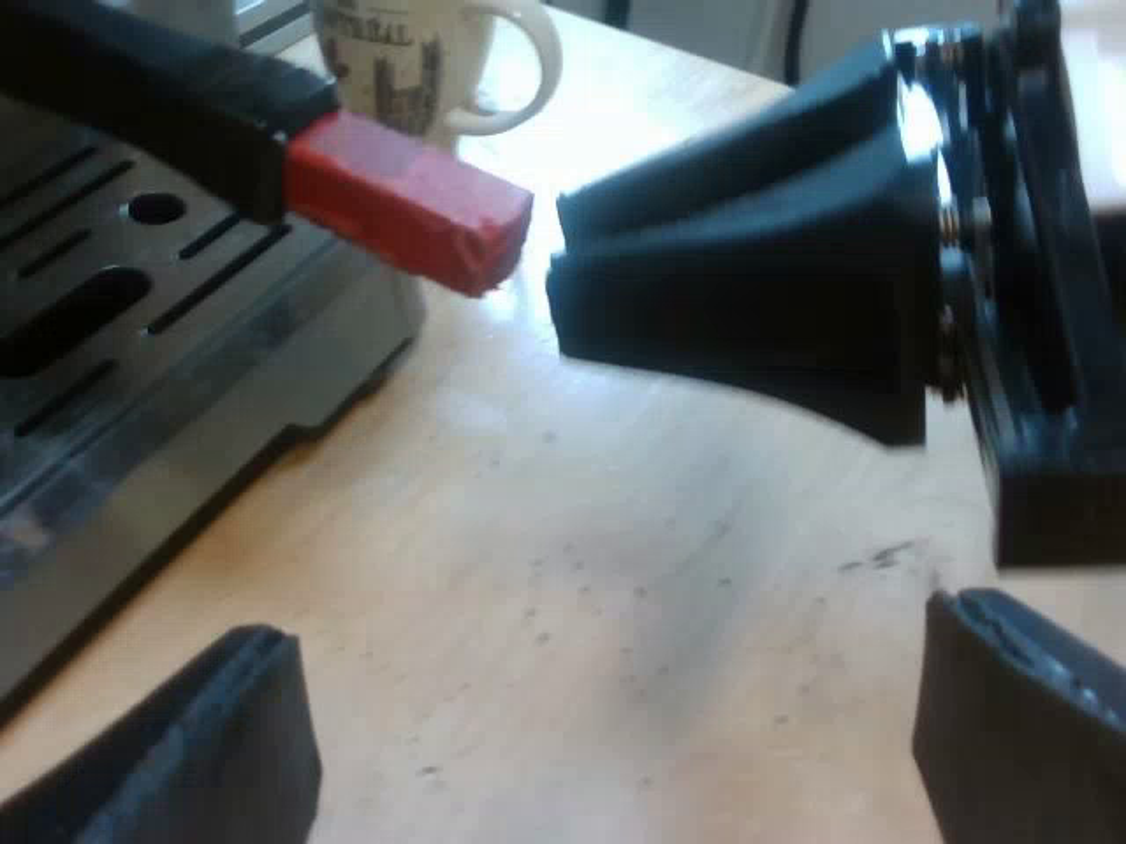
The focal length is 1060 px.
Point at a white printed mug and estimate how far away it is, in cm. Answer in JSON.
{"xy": [405, 60], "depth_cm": 42.5}
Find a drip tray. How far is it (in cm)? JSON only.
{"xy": [182, 338], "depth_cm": 30.7}
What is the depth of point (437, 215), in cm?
20.6
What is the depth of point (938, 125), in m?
0.198
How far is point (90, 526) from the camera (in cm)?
28.0
